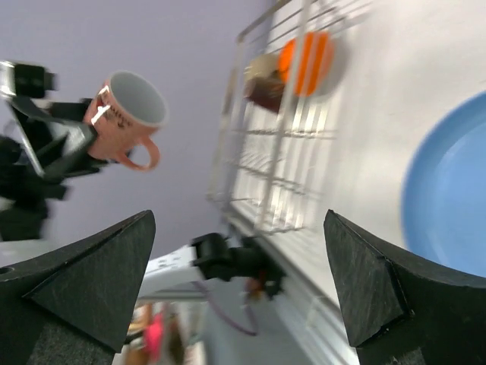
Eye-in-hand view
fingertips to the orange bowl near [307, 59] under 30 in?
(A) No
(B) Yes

B

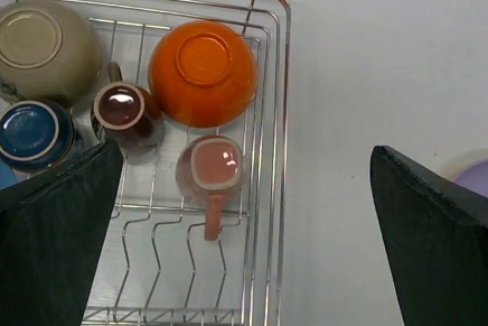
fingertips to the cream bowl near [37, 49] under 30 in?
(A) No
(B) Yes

B

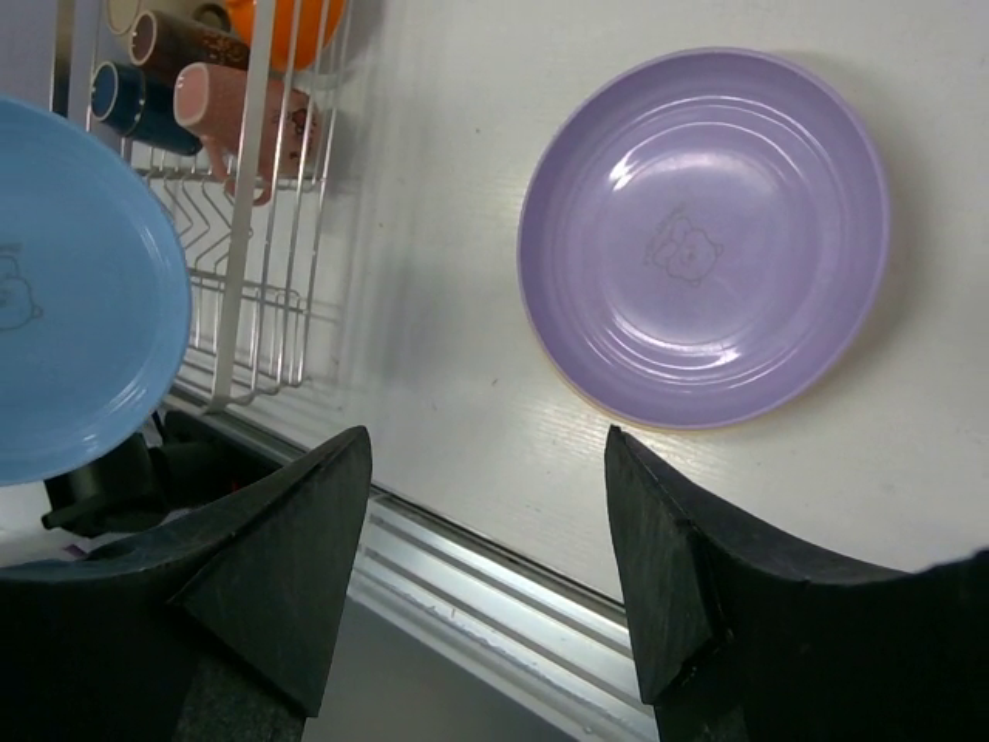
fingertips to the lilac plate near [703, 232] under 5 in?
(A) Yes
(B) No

B

